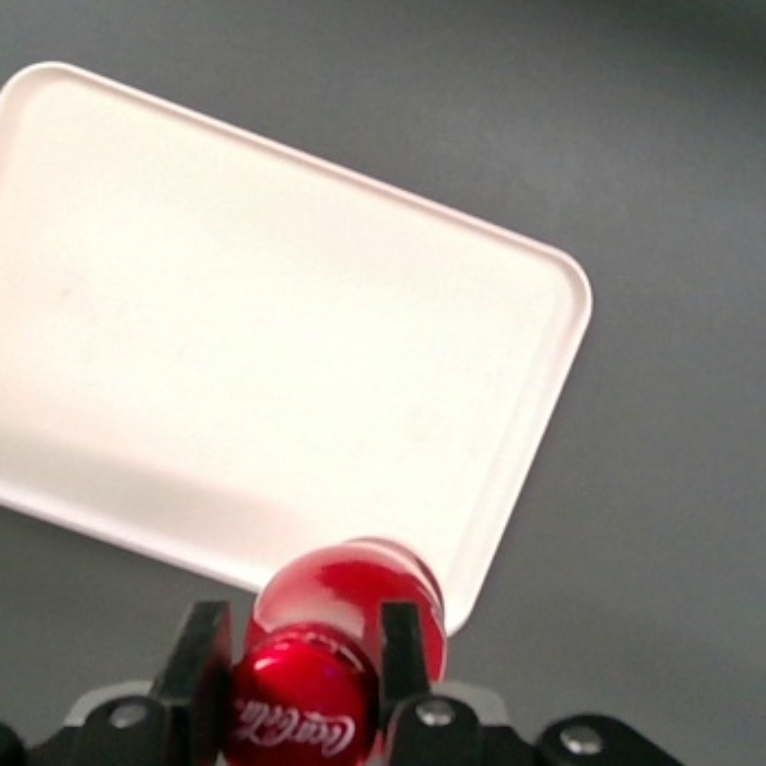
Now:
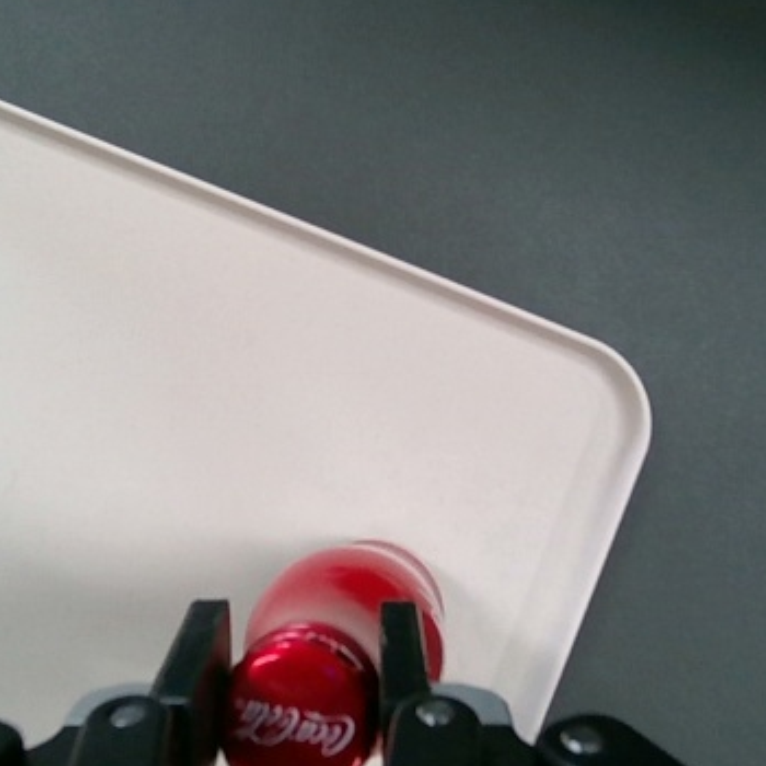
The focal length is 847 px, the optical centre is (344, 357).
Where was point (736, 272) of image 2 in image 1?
[651, 200]
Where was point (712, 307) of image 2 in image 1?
[634, 225]
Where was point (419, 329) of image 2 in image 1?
[440, 246]
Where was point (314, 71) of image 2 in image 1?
[364, 62]
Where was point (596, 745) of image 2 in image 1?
on the gripper
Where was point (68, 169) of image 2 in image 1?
[195, 141]
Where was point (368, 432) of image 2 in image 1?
[408, 315]
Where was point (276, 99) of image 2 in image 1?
[338, 84]
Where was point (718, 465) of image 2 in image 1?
[633, 328]
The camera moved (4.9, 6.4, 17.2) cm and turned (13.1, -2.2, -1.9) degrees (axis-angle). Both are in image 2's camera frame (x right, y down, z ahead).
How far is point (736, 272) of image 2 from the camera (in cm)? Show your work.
Match in image 1: (651, 200)
Lens distortion: small
Corrected for the turn = (651, 200) rotated by (-13.1, 2.2, 1.9) degrees = (685, 405)
Parallax in y = 405 − 272 = 133 px
Pixels from centre = 405 − 357 = 48 px
Depth = (focal length × move down − pixels from centre × move ahead) ÷ parallax = (847 × 6.4 − 48 × 17.2) ÷ 133 = (5420.8 − 825.6) ÷ 133 = 4595.2 ÷ 133 = 34.6 cm
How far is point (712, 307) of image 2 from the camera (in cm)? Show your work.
Match in image 1: (634, 225)
Lens distortion: small
Corrected for the turn = (634, 225) rotated by (-13.1, 2.2, 1.9) degrees = (669, 430)
Parallax in y = 430 − 307 = 123 px
Pixels from centre = 430 − 357 = 73 px
Depth = (focal length × move down − pixels from centre × move ahead) ÷ parallax = (847 × 6.4 − 73 × 17.2) ÷ 123 = (5420.8 − 1255.6) ÷ 123 = 4165.2 ÷ 123 = 33.9 cm
